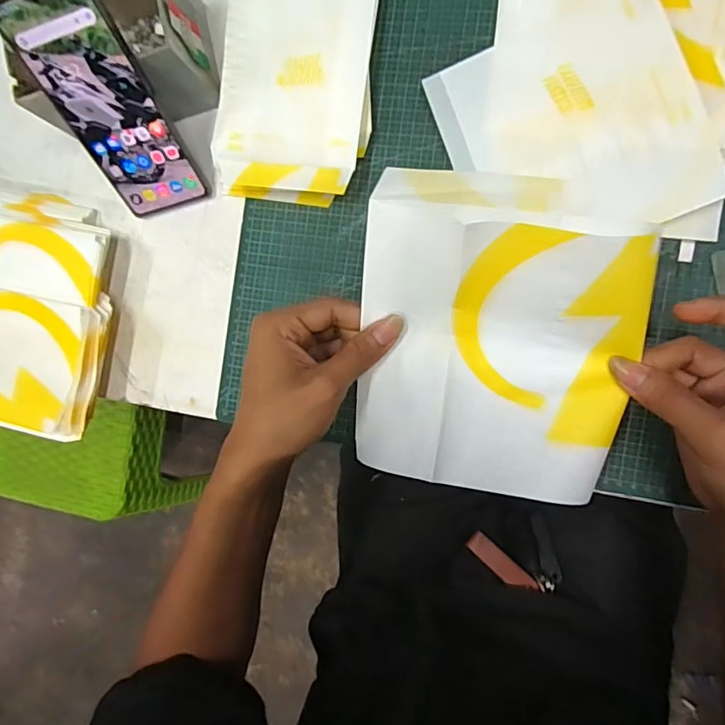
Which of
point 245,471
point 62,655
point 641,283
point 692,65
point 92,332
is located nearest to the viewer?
point 641,283

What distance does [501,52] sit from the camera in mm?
386

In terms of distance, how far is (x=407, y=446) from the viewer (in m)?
0.320

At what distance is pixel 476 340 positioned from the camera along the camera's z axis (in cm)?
30.9

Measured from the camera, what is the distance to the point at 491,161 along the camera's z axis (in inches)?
15.17

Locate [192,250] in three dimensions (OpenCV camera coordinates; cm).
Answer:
(-15.2, -10.0, 46.1)

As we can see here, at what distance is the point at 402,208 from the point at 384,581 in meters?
0.358

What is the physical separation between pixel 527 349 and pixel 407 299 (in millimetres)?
80

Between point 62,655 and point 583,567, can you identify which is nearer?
point 583,567

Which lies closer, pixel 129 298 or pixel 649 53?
pixel 649 53

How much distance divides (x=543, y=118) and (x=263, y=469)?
0.325m

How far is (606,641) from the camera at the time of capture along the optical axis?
0.428 metres

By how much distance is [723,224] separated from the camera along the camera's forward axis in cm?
35.4

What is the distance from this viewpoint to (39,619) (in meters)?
1.415

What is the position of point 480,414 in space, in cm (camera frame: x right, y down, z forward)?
(7.5, 3.3, 31.2)

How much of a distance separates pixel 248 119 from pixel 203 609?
37.9cm

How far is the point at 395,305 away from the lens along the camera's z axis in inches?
12.28

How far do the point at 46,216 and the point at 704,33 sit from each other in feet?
1.823

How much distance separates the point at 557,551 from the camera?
0.464 m

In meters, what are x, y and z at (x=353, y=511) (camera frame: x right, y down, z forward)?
(-0.009, 0.161, 0.536)

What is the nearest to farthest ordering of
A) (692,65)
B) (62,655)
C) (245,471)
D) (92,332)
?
(245,471), (692,65), (92,332), (62,655)

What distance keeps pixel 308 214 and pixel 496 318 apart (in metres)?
0.208

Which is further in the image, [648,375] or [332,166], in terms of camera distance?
[332,166]
